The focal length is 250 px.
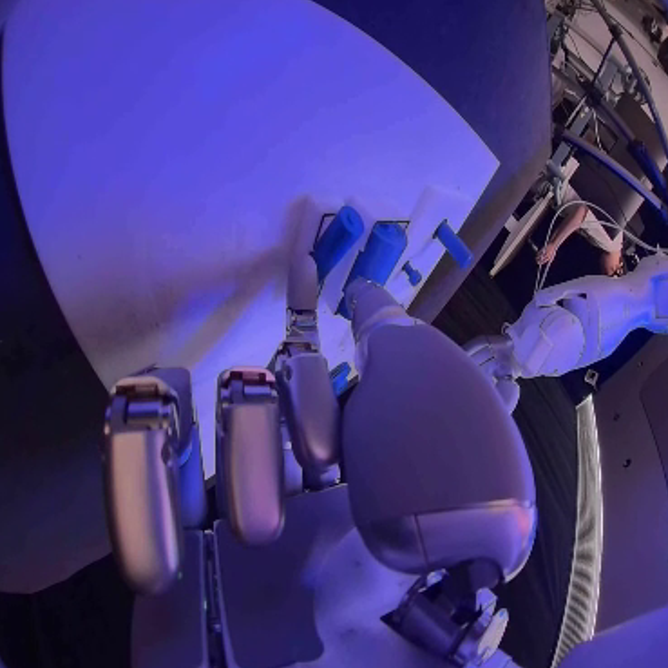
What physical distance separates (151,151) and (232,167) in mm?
31

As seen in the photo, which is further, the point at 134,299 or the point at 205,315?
the point at 205,315

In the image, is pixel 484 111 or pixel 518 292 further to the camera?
pixel 518 292

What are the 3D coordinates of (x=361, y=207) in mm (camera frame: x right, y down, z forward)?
(15, -57, 129)

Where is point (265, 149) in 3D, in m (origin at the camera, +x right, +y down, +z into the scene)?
(-0.027, -0.058, 0.082)

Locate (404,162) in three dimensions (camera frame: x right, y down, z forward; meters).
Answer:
(0.045, -0.089, 0.137)

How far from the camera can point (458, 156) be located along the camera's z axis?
17.1 centimetres

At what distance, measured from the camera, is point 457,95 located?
12.2cm

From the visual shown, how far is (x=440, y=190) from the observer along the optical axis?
19.2 centimetres

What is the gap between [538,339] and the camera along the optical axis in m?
0.288

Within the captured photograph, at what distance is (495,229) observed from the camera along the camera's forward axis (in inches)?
19.11

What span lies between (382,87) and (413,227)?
0.395ft

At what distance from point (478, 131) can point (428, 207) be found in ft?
0.254

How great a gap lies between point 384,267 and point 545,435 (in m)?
2.184

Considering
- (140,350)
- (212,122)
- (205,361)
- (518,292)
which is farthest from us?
(518,292)

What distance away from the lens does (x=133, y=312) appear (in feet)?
0.273

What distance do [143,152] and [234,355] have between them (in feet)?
0.396

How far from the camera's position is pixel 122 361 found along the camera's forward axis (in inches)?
3.60

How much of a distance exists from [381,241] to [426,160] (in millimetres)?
70

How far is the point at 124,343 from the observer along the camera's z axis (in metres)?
0.087

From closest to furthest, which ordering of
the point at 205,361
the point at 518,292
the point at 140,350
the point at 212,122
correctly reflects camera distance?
the point at 212,122, the point at 140,350, the point at 205,361, the point at 518,292

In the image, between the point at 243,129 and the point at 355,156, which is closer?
the point at 243,129

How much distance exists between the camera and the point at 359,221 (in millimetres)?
115
